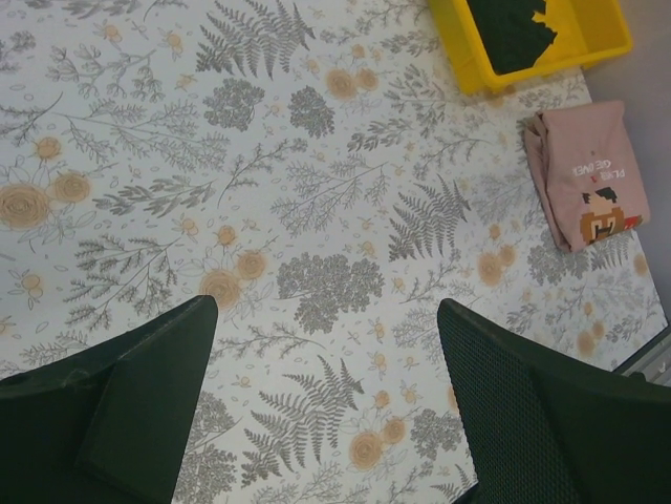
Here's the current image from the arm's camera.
### Based on this photo, what's the distance between the surface at (224, 318) and the surface at (19, 165)?
About 22.2 cm apart.

### Report the depth value at the table at (325, 411).
About 43.7 cm.

### How far away from the viewer does the surface at (187, 401) sit?
12.2 cm, roughly.

### which is nearer, the surface at (311, 482) or the surface at (19, 165)
I'd say the surface at (19, 165).

### Give the depth of the surface at (385, 85) relative to the camera.
I'd say 52.9 cm.

